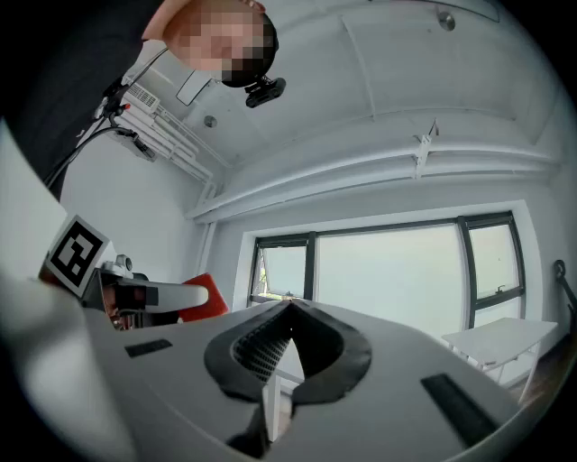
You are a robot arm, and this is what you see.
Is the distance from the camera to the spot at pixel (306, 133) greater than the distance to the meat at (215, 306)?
yes
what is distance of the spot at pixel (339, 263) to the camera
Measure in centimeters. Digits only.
141.5
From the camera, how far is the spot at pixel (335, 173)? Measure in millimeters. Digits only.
1008
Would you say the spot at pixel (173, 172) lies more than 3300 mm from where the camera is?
no
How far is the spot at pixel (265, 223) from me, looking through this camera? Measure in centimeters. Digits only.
166.7
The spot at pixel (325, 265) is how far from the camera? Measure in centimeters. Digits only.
148.6
